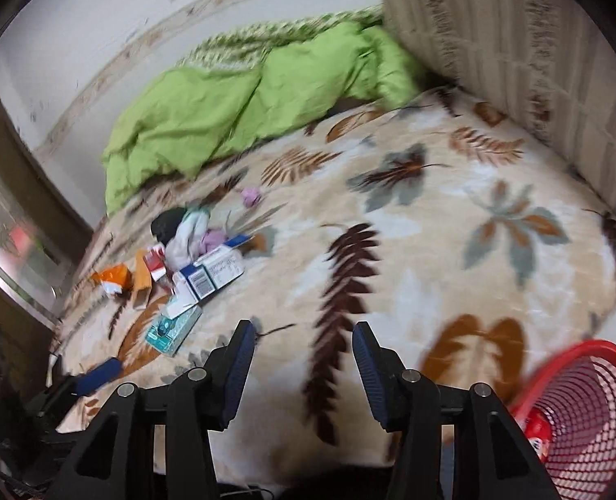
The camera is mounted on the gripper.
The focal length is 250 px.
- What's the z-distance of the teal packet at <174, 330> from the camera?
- 25.2 centimeters
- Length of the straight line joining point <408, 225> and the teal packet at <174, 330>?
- 29.5 centimeters
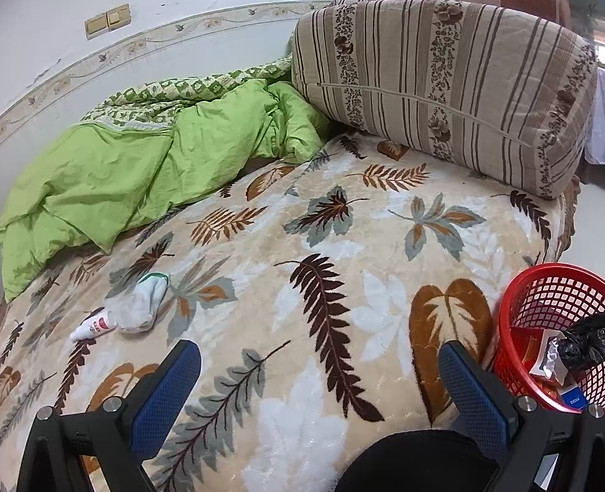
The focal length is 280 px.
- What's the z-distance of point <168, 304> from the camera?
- 37.9 centimeters
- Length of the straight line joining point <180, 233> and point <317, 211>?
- 28.7 centimeters
